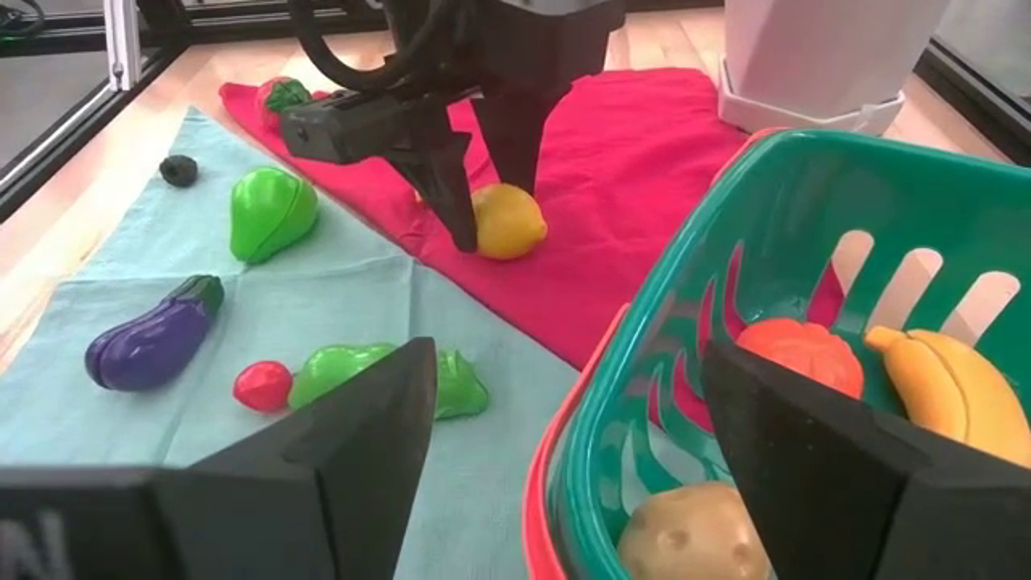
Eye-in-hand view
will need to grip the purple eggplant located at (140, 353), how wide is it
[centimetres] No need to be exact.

About 3cm across.

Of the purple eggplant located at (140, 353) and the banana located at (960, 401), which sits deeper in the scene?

The farther one is the purple eggplant.

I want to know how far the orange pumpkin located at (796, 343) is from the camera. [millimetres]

The orange pumpkin located at (796, 343) sits about 221mm away.

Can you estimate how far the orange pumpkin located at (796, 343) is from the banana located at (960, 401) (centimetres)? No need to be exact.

Close to 6cm.

